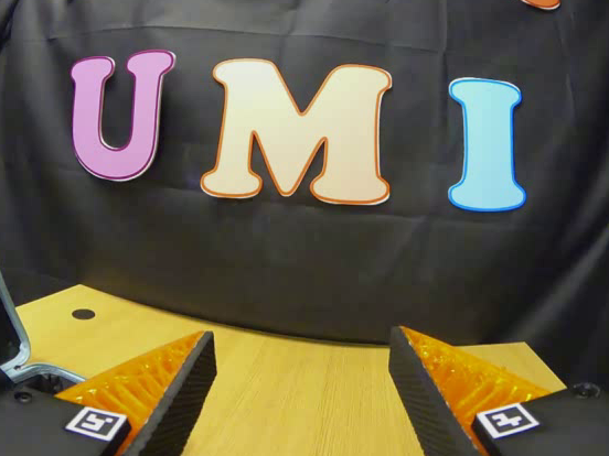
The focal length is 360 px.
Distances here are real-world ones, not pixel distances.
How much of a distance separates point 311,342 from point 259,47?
70.5 centimetres

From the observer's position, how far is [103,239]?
73.5 cm

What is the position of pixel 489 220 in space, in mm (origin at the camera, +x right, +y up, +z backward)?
(375, 5, -654)

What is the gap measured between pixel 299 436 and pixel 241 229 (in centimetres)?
45.3

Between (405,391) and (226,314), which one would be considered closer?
(405,391)

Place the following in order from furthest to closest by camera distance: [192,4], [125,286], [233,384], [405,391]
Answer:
[125,286] > [192,4] > [233,384] > [405,391]

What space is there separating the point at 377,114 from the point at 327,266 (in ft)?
1.17

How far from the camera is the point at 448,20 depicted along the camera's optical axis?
0.60 metres

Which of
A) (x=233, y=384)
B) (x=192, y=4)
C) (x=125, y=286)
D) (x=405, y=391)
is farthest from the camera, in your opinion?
(x=125, y=286)

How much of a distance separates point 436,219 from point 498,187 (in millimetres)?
152

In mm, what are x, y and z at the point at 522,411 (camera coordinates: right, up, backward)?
(60, -62, -73)

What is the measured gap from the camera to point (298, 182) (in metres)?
0.68

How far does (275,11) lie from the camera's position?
620 mm

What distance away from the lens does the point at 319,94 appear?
64.8 centimetres

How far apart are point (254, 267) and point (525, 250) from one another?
22.81 inches

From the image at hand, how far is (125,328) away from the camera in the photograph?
65.1 cm

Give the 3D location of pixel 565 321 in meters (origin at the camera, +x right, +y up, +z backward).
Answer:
(0.663, -0.304, -0.704)

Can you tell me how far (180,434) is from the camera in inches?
3.89

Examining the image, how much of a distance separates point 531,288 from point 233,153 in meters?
0.74

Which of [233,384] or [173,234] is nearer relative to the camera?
[233,384]

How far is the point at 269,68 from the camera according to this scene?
25.02 inches

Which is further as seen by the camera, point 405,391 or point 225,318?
point 225,318

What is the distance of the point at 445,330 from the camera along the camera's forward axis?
720mm
